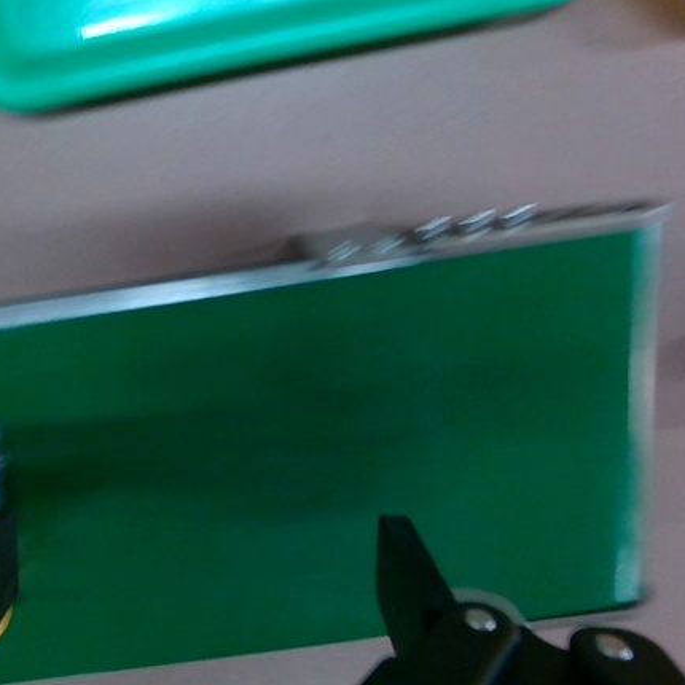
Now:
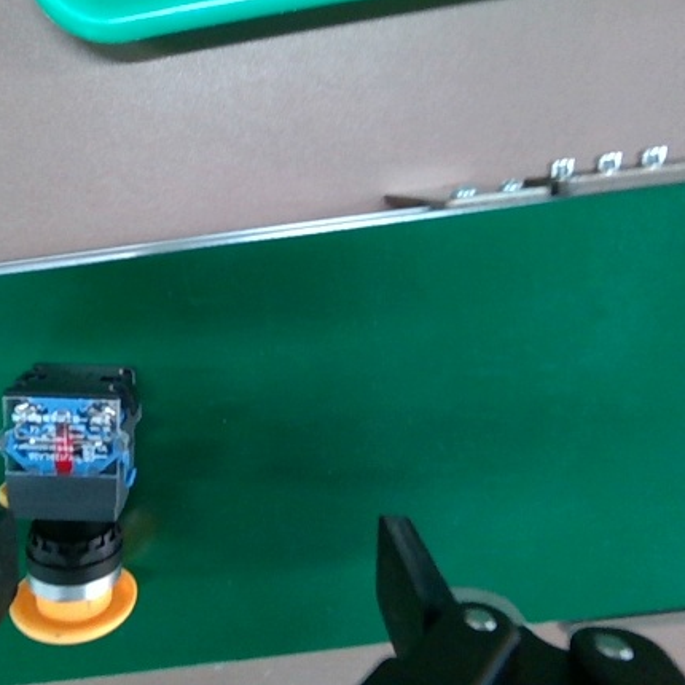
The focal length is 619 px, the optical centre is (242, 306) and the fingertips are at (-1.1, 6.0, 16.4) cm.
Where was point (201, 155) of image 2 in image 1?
[117, 205]
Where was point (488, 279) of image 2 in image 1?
[357, 334]
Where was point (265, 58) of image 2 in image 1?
[178, 112]
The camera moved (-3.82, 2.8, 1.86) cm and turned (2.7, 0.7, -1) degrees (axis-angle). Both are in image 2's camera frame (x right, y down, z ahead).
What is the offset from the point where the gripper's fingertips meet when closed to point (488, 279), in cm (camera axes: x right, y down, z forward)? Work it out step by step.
In image 1: (357, 334)
Lens distortion: small
Without the rotation = (357, 334) rotated by (-2.7, -0.7, 1) degrees = (349, 365)
Shift in x = 349 - 488 = -139 px
Pixels from centre = 349 - 242 = 107 px
Depth = (focal length × move right - pixels from centre × move ahead) / shift = (619 × (-3.82) - 107 × 1.86) / (-139) = (-2364.58 - 199.02) / (-139) = -2563.6 / (-139) = 18.4 cm
Right of the camera = (x - centre x) × depth / focal length = (488 - 242) × 18.4 / 619 = 7.3 cm
Down from the camera = (y - centre y) × depth / focal length = (279 - 306) × 18.4 / 619 = -0.8 cm
From the fingertips = (right, down, depth) - fingertips = (7.3, -0.8, 18.4) - (-1.1, 6.0, 16.4) = (8.4, -6.8, 2.0) cm
Between the fingers? no
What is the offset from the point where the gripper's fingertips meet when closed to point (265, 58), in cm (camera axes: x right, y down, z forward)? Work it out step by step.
In image 1: (178, 112)
Lens distortion: small
Without the rotation = (178, 112) rotated by (-2.7, -0.7, 1) degrees = (174, 142)
Shift in x = 174 - 265 = -91 px
Pixels from centre = 174 - 242 = -68 px
Depth = (focal length × move right - pixels from centre × move ahead) / shift = (619 × (-3.82) - (-68) × 1.86) / (-91) = (-2364.58 - (-126.48)) / (-91) = -2238.1 / (-91) = 24.6 cm
Right of the camera = (x - centre x) × depth / focal length = (265 - 242) × 24.6 / 619 = 0.9 cm
Down from the camera = (y - centre y) × depth / focal length = (58 - 306) × 24.6 / 619 = -9.9 cm
From the fingertips = (right, down, depth) - fingertips = (0.9, -9.9, 24.6) - (-1.1, 6.0, 16.4) = (2.0, -15.9, 8.2) cm
Between the fingers? no
